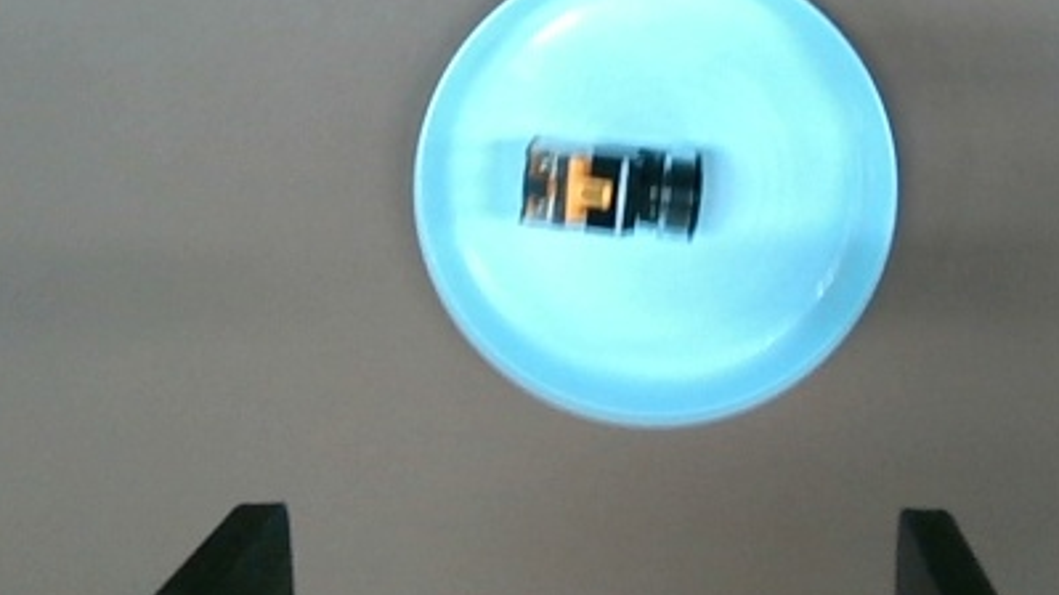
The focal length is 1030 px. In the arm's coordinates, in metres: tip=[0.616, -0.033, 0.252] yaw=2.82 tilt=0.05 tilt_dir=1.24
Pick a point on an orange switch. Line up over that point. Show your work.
Orange switch: at (617, 189)
Going straight down, the gripper lands at: (633, 245)
Error right in the picture ~ -0.005 m
Error up in the picture ~ 0.028 m
Picture right, in the arm's axes = (cos(yaw), sin(yaw)) = (cos(2.82), sin(2.82)) = (-0.949, 0.316)
Picture up, in the arm's axes = (-sin(yaw), cos(yaw)) = (-0.316, -0.949)
Move = error right * picture right + error up * picture up = -0.005 * (-0.949, 0.316) + 0.028 * (-0.316, -0.949) = (-0.004, -0.028) m
New position = tip + move = (0.616, -0.033) + (-0.004, -0.028) = (0.612, -0.061) m
Distance to move = sqrt((-0.004)**2 + (-0.028)**2) = 0.028 m
Lined up to begin with (within 0.02 m)? 0.028 >= 0.02, so no
